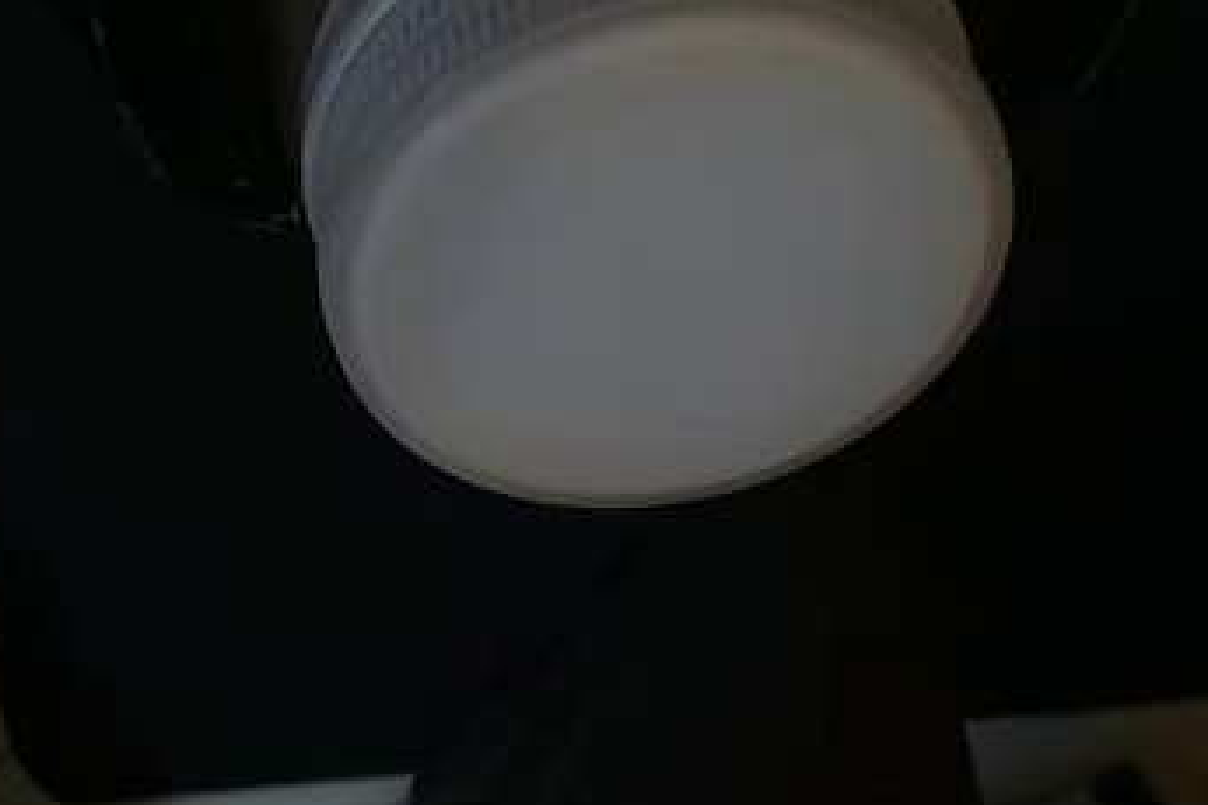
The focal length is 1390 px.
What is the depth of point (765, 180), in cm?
6.4
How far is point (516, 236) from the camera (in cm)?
6.6
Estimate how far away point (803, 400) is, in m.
0.074
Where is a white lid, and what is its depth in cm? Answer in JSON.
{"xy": [656, 180], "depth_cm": 6.4}
